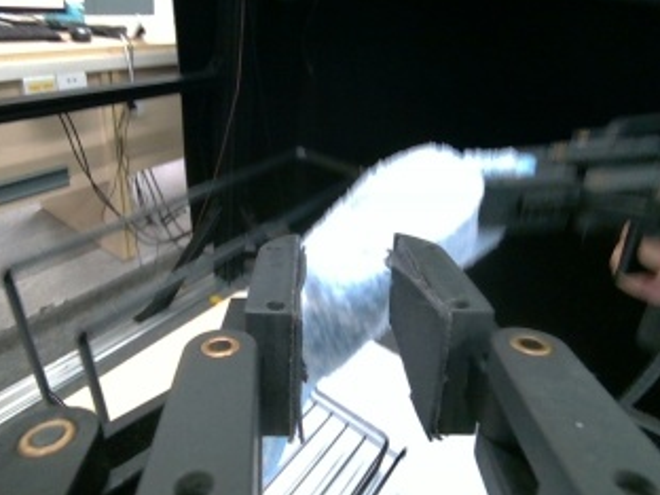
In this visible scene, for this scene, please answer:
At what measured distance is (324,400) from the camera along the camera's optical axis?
45.3 centimetres

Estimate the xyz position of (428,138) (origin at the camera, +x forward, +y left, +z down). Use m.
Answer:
(1.176, -0.245, -0.275)

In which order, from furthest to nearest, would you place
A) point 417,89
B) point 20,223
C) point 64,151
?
point 20,223 → point 64,151 → point 417,89

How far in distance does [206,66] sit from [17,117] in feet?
1.779

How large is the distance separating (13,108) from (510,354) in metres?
1.034

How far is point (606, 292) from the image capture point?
3.505ft

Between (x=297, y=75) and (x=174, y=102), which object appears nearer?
(x=297, y=75)

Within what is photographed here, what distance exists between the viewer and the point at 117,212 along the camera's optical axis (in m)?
1.505

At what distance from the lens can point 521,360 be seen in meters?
0.066

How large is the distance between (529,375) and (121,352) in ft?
4.562

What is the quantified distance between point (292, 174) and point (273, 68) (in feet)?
1.037

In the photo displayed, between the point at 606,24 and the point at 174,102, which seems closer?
the point at 606,24

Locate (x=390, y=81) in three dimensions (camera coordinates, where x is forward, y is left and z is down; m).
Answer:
(1.188, -0.152, -0.426)

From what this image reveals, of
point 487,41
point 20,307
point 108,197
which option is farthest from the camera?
point 108,197

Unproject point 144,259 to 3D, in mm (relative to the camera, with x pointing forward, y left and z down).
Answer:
(1646, 683, 43)

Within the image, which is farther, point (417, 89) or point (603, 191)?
point (417, 89)

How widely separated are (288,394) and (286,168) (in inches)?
55.18

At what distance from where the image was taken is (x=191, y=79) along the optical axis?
1.155 meters

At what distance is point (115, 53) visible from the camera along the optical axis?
127.7 centimetres

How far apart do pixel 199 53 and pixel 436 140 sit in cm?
67.9

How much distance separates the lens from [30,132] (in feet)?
3.900

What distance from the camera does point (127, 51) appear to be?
130.9cm

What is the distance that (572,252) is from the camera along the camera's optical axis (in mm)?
1068
